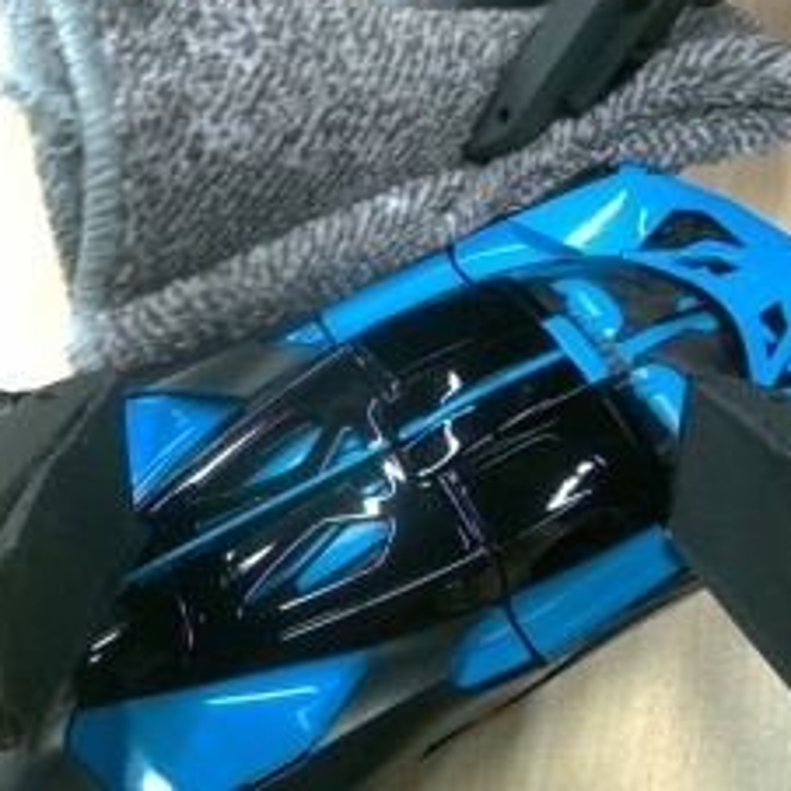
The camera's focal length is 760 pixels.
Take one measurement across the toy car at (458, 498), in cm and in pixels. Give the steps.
Physical size: about 5.6 cm
Edge pixels: (364, 290), (541, 679)
Size in pixels = sqrt((541 - 364)^2 + (679 - 290)^2) = 427 px
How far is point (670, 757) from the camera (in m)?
0.11
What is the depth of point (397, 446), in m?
0.09
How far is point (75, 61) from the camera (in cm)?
11.1
